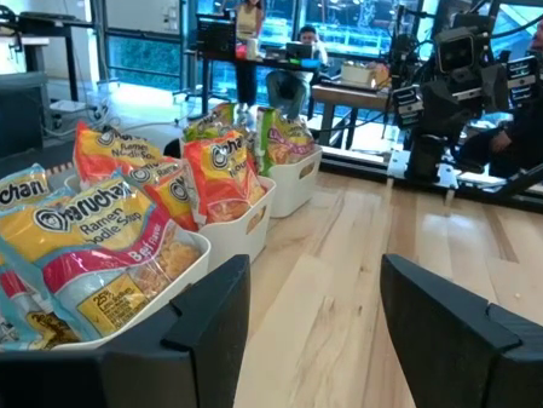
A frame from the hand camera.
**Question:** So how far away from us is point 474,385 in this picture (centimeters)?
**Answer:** ~6.3 centimeters.

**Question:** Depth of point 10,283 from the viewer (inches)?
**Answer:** ~9.2 inches.

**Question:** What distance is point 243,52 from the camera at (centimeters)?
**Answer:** ~268.8 centimeters.

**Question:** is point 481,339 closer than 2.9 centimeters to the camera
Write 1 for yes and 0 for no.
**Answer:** 0

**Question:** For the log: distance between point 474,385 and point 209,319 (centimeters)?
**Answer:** ~4.6 centimeters.

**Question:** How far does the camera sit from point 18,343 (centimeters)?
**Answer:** ~23.3 centimeters.

